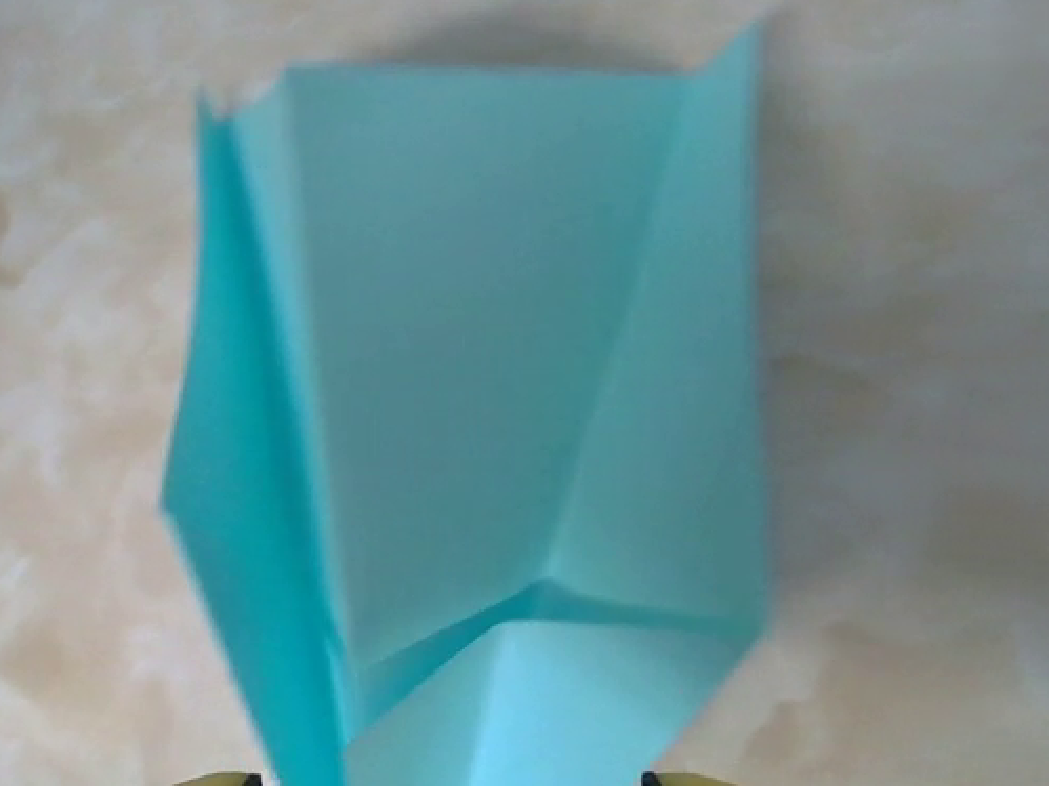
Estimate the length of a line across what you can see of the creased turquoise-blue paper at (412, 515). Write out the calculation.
Actual size ≈ 10.5 cm
Edge pixels: (173, 519), (764, 511)
Size in pixels = √((764 − 173)² + (519 − 511)²) = 591 px
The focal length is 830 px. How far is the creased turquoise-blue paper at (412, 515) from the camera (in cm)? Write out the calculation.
Depth = focal length × actual size ÷ size in pixels = 830 × 10.5 ÷ 591 = 14.7 cm
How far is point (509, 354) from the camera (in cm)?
14.7
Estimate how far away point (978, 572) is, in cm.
14.1
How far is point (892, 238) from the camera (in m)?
0.144
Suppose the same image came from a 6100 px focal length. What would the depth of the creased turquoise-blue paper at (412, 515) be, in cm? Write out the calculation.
Depth = focal length × actual size ÷ size in pixels = 6100 × 10.5 ÷ 591 = 108.4 cm
